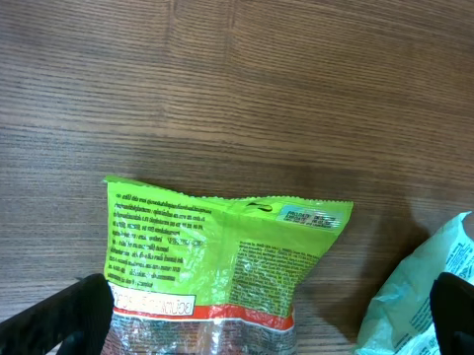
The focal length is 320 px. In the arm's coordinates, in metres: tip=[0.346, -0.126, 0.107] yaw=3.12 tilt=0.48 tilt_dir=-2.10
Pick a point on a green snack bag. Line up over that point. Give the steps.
Green snack bag: at (211, 256)
Where the gripper would land: (232, 230)
Gap right in the image ≈ -0.012 m
Gap up in the image ≈ -0.014 m
Image right, in the arm's axes = (cos(yaw), sin(yaw)) = (cos(3.12), sin(3.12)) = (-1.000, 0.022)
Image up, in the arm's axes = (-sin(yaw), cos(yaw)) = (-0.022, -1.000)
Move = gap right · image right + gap up · image up = -0.012 · (-1.000, 0.022) + (-0.014) · (-0.022, -1.000) = (0.012, 0.014) m
Goal = tip + move = (0.346, -0.126) + (0.012, 0.014) = (0.358, -0.112) m
Length of the move = √(0.012² + 0.014²) = 0.018 m
Lined up before moving (within 0.02 m)? 0.018 < 0.02, so yes
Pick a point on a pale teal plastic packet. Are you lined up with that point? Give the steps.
Pale teal plastic packet: at (398, 328)
Where the gripper would land: (232, 230)
Gap right in the image ≈ 0.112 m
Gap up in the image ≈ -0.072 m
Image right, in the arm's axes = (cos(yaw), sin(yaw)) = (cos(3.12), sin(3.12)) = (-1.000, 0.022)
Image up, in the arm's axes = (-sin(yaw), cos(yaw)) = (-0.022, -1.000)
Move = gap right · image right + gap up · image up = 0.112 · (-1.000, 0.022) + (-0.072) · (-0.022, -1.000) = (-0.110, 0.074) m
Goal = tip + move = (0.346, -0.126) + (-0.110, 0.074) = (0.236, -0.052) m
Length of the move = √((-0.110)² + 0.074²) = 0.133 m
Lined up (within 0.02 m)? 0.133 ≥ 0.02, so no
